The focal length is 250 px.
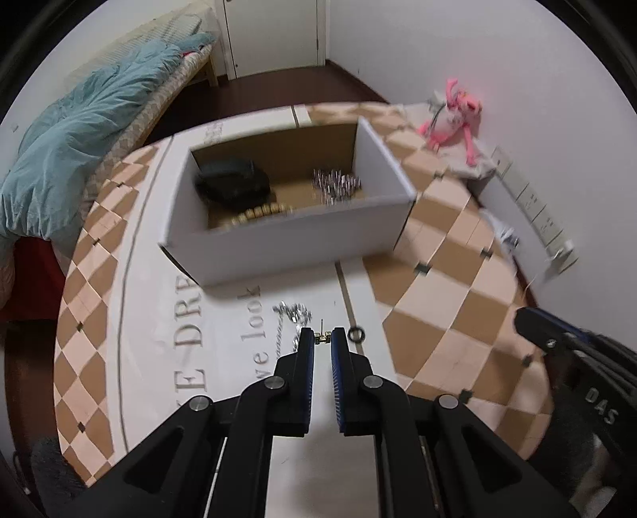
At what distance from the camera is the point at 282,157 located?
233mm

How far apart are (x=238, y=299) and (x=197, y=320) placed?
4.1cm

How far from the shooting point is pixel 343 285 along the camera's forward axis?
0.204m

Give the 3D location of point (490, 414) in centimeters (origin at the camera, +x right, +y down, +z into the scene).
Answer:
(14.5, 12.3, 14.4)

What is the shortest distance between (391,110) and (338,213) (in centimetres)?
34.9

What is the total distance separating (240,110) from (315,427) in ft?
5.495

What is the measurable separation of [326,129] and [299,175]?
0.064 metres

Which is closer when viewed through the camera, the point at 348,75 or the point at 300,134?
the point at 300,134

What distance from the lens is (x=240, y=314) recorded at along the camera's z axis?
0.191 metres

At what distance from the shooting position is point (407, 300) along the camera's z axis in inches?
7.74

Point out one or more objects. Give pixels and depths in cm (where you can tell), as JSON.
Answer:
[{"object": "small gold earring", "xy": [323, 337]}, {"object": "bead bracelet", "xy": [258, 213]}, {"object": "white printed sheet", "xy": [239, 358], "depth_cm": 17.4}, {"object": "teal blanket", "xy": [79, 138]}, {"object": "black pouch", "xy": [233, 182], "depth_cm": 20.9}, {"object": "open white box", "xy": [279, 234], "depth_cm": 16.1}]

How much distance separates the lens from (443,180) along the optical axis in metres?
0.269

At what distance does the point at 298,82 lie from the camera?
4.915 ft

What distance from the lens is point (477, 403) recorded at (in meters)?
0.151

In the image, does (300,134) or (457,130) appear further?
(457,130)

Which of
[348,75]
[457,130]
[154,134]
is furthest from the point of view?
[348,75]

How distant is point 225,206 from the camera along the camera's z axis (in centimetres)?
23.6

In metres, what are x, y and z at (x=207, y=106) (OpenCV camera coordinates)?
(-0.835, -1.208, 1.354)
